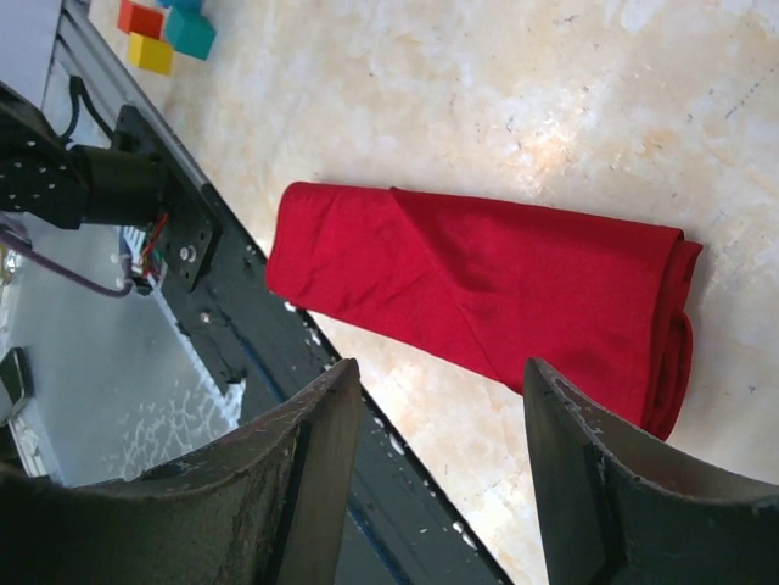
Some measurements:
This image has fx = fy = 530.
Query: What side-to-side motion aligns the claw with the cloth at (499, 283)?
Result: Maybe 2.4 centimetres right.
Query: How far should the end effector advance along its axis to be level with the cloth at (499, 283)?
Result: I'd say 7.9 centimetres.
